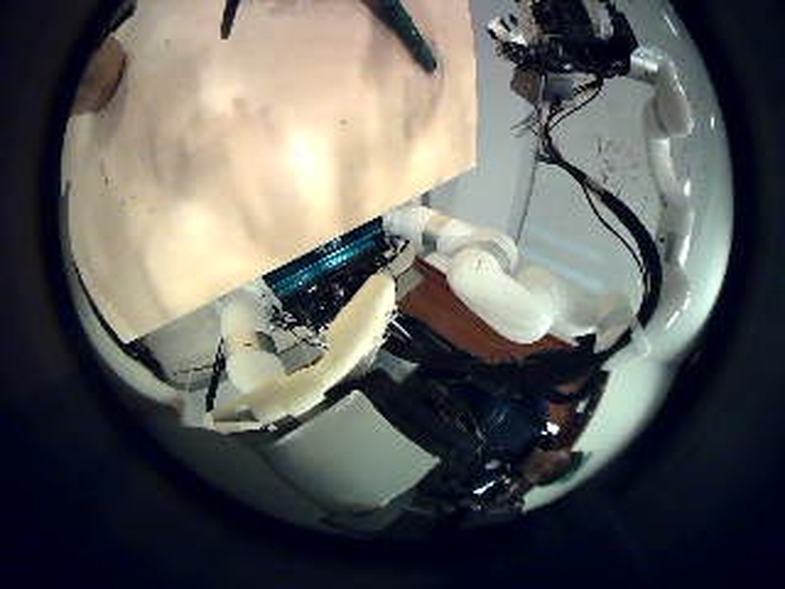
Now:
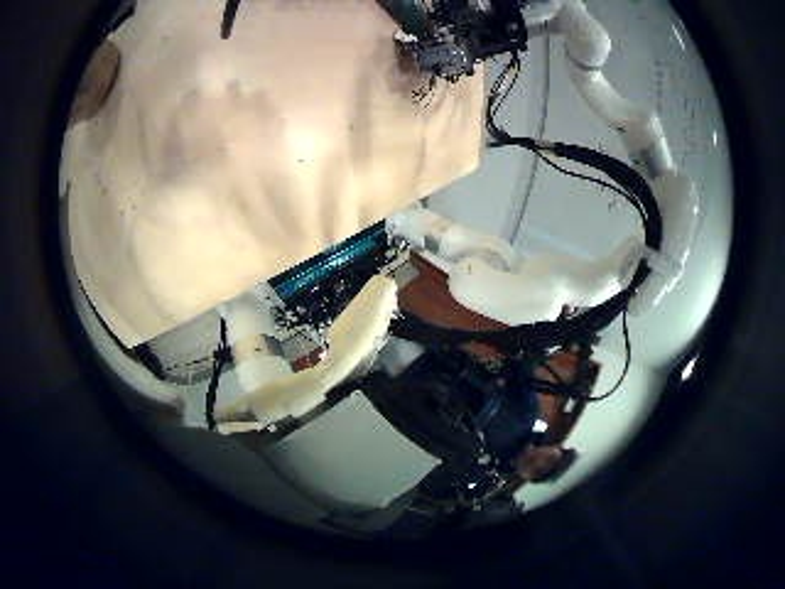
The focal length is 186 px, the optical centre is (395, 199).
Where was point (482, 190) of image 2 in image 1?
[482, 191]
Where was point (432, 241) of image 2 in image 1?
[430, 236]
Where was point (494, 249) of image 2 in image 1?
[494, 241]
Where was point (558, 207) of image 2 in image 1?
[559, 205]
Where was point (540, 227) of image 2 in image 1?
[541, 224]
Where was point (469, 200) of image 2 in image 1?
[470, 201]
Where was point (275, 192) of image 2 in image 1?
[272, 186]
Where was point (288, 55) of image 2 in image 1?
[285, 53]
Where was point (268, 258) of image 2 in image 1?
[264, 254]
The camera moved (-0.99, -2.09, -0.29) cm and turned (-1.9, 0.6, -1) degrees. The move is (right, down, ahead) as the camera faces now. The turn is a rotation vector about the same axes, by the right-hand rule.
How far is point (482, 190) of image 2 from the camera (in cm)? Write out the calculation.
Match in image 1: (482, 191)
Lens distortion: small
With the camera's turn undone = (482, 191) rotated by (1.9, -0.6, 1) degrees = (480, 186)
Disparity in y = 186 - 190 = -4 px, too small to triangulate
Estimated depth: about 119.6 cm
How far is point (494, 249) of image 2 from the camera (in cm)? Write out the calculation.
Match in image 1: (494, 241)
Lens distortion: too large to triangulate
Estimated depth: about 33.7 cm
